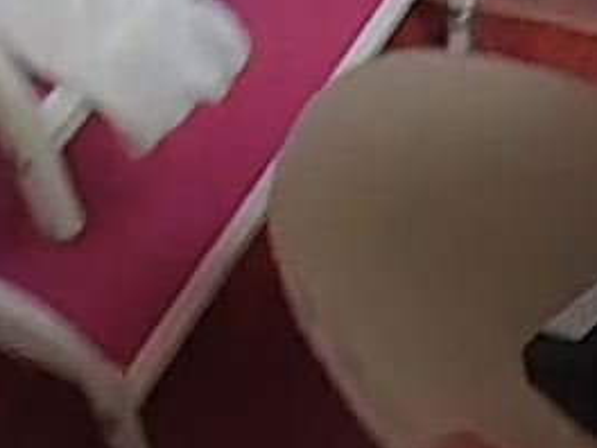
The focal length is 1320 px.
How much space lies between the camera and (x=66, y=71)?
2.010 ft

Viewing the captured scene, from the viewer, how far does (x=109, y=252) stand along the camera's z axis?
105.6 centimetres

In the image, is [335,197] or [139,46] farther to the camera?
[139,46]

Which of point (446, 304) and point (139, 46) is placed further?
point (139, 46)

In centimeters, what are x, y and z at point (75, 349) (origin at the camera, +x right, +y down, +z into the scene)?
(-13.1, 7.4, 79.2)

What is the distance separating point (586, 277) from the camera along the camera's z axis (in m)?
0.50

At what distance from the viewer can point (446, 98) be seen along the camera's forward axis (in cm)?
49.8

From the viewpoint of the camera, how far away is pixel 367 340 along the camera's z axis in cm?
51.3

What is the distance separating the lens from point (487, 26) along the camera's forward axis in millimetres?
1105

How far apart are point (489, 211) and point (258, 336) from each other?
32.33 inches

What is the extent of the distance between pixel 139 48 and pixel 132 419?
283 millimetres

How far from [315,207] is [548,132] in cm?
9.3

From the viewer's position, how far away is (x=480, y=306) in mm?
506

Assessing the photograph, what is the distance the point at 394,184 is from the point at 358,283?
0.134 ft

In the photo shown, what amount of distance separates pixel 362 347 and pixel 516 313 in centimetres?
6.1

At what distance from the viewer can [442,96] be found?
0.50 metres

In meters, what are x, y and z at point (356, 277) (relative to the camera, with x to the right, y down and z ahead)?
(0.022, 0.020, 0.506)

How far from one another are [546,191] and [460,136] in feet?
0.13

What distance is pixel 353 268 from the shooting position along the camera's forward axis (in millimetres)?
506

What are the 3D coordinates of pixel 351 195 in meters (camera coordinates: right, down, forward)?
(0.020, -0.011, 0.504)
